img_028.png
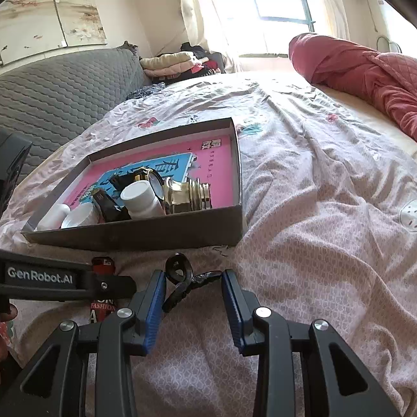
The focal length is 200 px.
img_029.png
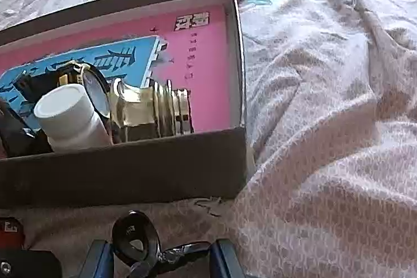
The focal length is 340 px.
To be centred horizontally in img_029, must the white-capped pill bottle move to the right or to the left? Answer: Right
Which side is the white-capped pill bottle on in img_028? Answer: Left
